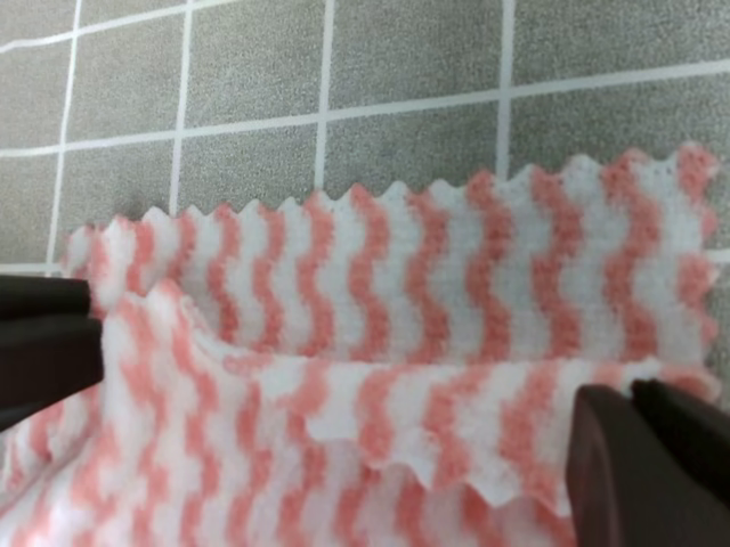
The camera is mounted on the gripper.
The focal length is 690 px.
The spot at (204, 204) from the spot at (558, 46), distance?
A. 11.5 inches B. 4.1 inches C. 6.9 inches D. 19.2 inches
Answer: B
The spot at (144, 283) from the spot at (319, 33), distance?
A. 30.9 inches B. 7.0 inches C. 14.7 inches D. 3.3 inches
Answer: D
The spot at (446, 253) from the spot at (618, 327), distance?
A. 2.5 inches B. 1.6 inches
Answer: B
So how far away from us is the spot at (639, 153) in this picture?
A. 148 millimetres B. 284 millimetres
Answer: A
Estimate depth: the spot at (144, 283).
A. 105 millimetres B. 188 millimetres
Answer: B
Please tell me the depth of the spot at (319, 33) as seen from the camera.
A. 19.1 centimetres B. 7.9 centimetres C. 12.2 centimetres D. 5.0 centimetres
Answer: A
